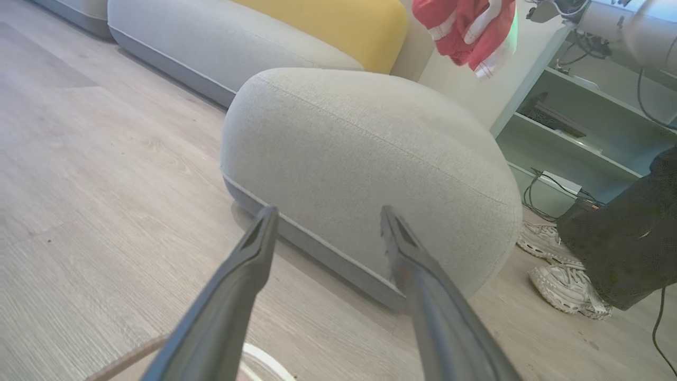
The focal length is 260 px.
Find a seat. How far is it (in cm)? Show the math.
Location: (371, 148)
Endpoints: (243, 85), (504, 262)
Span in pixels = sqrt((504 - 243)**2 + (262 - 85)**2) = 315 px
True span ~ 57.0 cm
Depth = focal length * true span / span in pixels = 260 * 57.0 / 315 = 47.0 cm
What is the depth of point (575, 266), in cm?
80.9
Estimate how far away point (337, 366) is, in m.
0.446
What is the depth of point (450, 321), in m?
0.062
